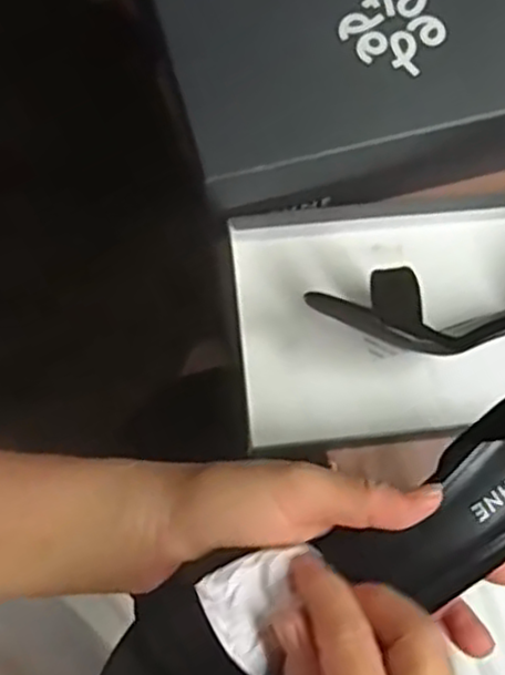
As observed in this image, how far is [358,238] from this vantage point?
1.853 ft

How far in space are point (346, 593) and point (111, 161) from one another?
44.42 inches

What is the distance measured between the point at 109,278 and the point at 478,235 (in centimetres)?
85.3

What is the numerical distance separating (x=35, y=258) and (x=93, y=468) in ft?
3.404

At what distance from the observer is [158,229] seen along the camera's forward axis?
1.315 metres

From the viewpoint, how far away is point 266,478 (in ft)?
1.042

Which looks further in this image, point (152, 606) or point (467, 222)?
point (467, 222)

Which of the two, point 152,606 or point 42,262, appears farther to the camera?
point 42,262

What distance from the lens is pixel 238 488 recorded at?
319mm

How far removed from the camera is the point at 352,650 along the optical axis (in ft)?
0.893

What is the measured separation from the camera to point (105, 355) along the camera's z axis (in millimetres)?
1292

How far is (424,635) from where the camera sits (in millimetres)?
287

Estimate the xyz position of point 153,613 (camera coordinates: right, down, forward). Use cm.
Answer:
(-3.7, 10.4, 30.2)

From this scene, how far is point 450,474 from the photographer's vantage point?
1.045 feet

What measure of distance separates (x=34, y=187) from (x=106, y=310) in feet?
0.790

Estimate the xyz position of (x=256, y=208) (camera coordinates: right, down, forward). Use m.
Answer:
(0.003, -0.087, 0.534)

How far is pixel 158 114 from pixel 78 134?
0.145m

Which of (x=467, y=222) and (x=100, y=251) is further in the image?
(x=100, y=251)

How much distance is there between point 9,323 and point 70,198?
229 mm

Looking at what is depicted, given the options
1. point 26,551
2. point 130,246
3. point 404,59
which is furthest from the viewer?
point 130,246

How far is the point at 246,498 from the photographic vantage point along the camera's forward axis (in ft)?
1.039

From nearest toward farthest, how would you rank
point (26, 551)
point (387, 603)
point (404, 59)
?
1. point (387, 603)
2. point (26, 551)
3. point (404, 59)

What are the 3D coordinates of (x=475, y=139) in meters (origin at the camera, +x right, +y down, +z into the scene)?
(0.155, -0.138, 0.536)
